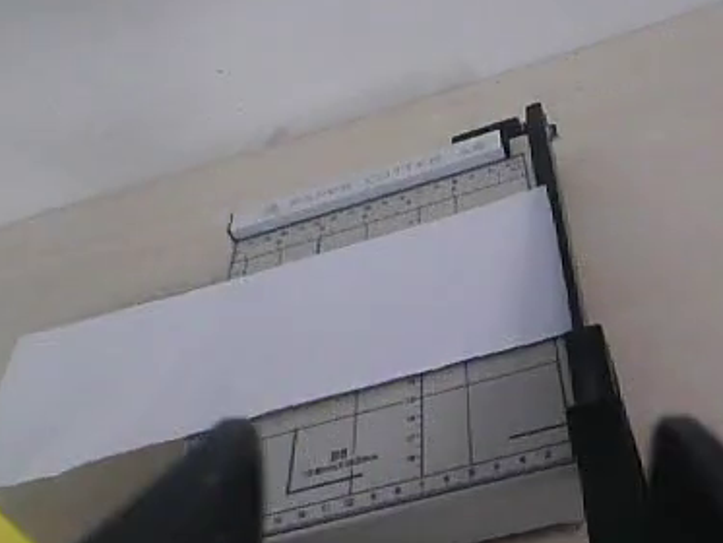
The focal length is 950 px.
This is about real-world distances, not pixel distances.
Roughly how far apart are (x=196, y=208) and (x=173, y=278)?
7.4 centimetres

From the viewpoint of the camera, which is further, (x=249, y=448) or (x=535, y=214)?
(x=535, y=214)

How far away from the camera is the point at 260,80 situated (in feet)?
2.235

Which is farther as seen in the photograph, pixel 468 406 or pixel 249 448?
pixel 468 406

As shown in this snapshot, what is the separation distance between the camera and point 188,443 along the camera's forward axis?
0.439 metres

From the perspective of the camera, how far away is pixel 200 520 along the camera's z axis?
0.095 m

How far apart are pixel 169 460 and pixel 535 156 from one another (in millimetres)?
232

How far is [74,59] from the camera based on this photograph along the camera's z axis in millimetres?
679

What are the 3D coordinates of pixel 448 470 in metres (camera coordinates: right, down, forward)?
(0.034, 0.076, 0.369)

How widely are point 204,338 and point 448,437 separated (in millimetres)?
157

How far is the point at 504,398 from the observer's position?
0.382 m

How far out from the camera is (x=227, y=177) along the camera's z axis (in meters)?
0.694

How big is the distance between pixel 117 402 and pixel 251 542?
1.244 feet

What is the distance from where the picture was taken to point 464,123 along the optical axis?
0.625 meters

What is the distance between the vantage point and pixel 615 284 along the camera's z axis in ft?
1.507

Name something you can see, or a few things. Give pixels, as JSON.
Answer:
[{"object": "cutter blade", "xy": [603, 491]}]

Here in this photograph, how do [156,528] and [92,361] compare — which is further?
[92,361]

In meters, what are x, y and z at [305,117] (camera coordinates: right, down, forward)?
(-0.041, -0.113, 0.701)
